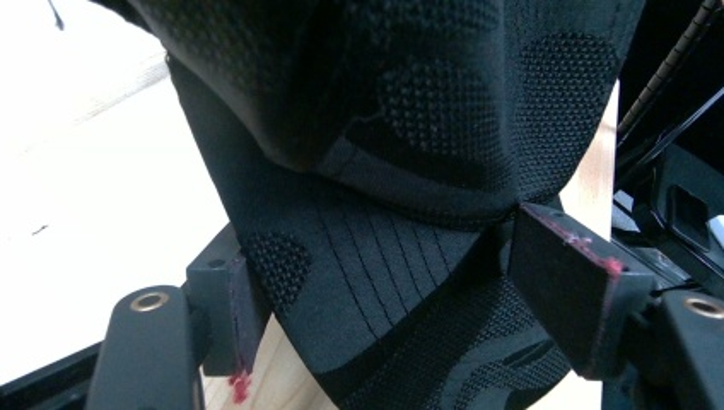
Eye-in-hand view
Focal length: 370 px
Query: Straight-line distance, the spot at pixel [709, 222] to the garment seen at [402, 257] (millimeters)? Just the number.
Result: 895
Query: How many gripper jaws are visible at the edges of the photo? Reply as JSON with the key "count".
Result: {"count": 2}
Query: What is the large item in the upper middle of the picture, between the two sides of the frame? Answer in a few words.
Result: Dark textured knit fabric
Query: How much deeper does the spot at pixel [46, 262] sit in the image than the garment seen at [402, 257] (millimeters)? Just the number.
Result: 48
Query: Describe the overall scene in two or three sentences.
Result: A gripper with dark, blocky fingers marked with red is positioned around a piece of dark, stretchy-looking fabric with knitted patterns. Behind it is a pale wooden surface, brightly washed out on the left. Dark equipment and cables can be seen along the right edge.
